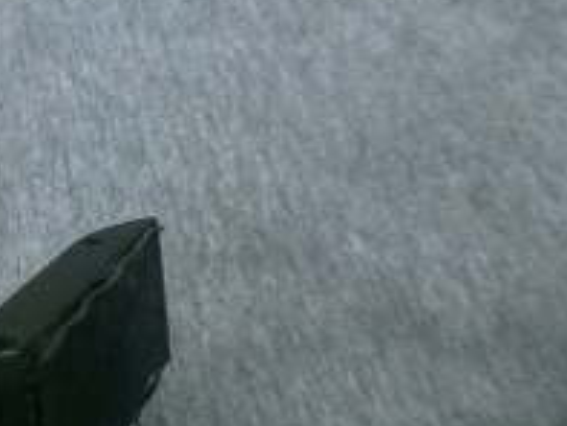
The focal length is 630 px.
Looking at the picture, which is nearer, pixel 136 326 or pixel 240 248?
pixel 136 326

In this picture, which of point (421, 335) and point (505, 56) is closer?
point (421, 335)

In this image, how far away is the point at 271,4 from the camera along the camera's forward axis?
5.65 inches

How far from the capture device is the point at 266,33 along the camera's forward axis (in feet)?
0.463

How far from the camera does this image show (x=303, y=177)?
0.418 ft

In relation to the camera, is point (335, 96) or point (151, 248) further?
point (335, 96)

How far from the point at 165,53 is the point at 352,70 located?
0.135 ft

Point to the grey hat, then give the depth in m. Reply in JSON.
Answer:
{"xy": [398, 179], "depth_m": 0.126}

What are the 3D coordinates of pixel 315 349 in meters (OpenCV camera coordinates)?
(0.006, 0.025, 0.114)

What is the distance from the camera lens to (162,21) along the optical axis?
0.471 ft

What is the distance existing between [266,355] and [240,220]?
0.089ft

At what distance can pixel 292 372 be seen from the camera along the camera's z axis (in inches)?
4.44

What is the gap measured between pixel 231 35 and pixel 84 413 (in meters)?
0.093

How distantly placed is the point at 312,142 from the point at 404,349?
4.6 centimetres

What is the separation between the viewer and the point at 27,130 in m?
0.134

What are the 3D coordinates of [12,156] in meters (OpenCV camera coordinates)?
(-0.053, -0.011, 0.132)

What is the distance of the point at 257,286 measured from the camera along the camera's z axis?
12.0 cm

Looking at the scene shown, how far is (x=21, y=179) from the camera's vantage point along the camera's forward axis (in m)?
0.130
